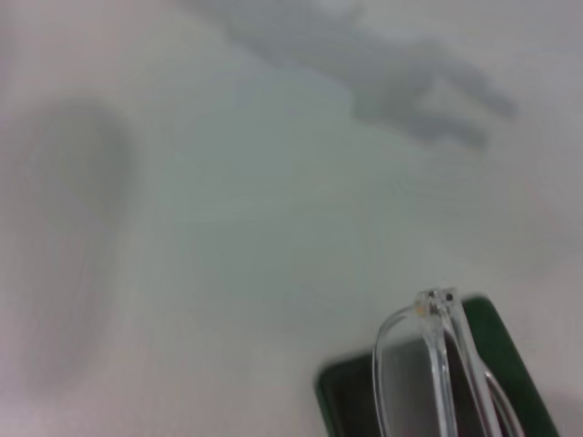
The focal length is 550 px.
The spot at x=332, y=297 appears at a camera distance of 306mm.
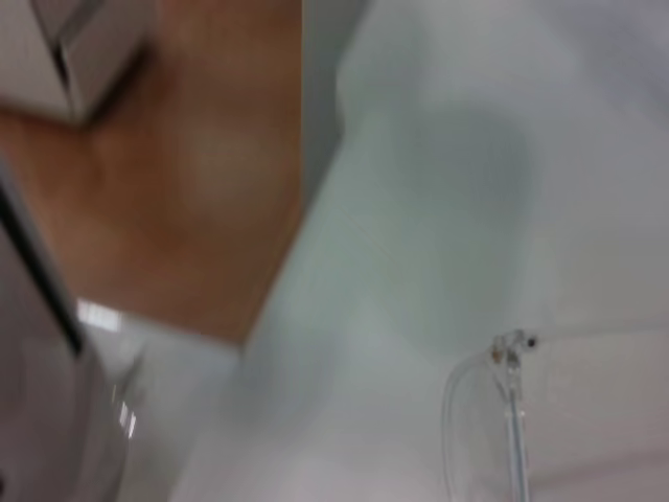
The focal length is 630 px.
The spot at x=412, y=450 appears at a camera distance of 312mm.
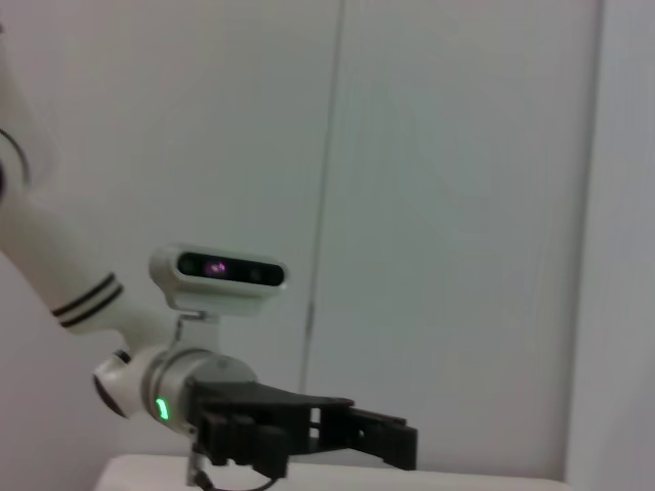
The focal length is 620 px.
The spot at x=498, y=370 appears at a camera distance of 836mm.
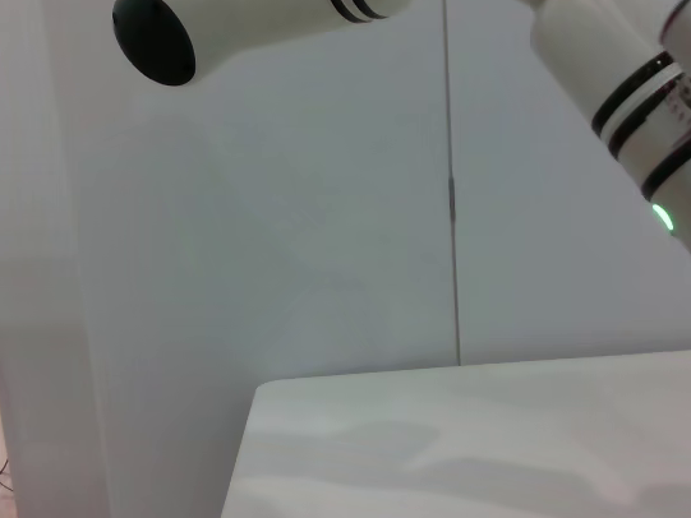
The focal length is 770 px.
The spot at x=478, y=174 appears at a camera distance of 805mm.
